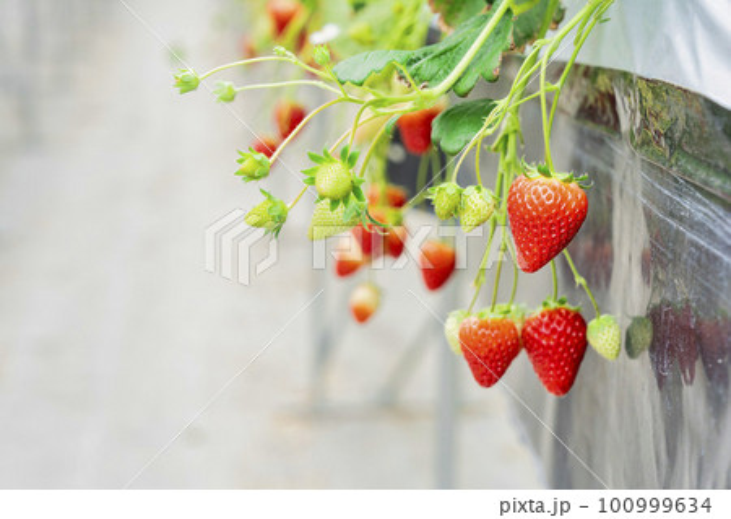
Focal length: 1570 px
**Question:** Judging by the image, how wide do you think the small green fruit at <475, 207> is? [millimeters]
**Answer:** 14

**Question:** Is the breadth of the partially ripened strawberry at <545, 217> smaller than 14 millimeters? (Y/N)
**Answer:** N

